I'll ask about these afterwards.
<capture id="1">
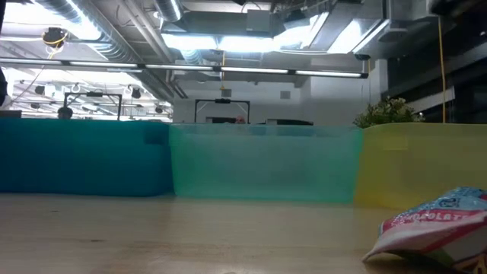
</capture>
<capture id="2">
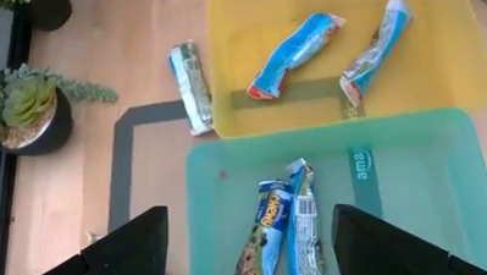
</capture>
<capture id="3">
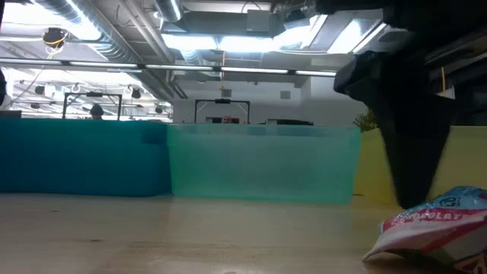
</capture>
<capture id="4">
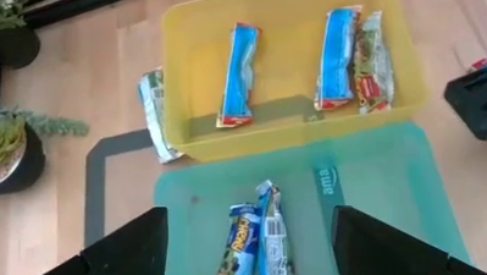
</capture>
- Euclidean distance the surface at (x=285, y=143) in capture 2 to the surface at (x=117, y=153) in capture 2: 21 cm.
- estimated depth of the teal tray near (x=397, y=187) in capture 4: 41 cm.
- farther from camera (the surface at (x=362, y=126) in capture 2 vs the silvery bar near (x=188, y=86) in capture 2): The silvery bar near (x=188, y=86) in capture 2.
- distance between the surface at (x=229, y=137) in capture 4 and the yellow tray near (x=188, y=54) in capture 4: 17 cm.
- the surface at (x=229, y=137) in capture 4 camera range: 39 cm.
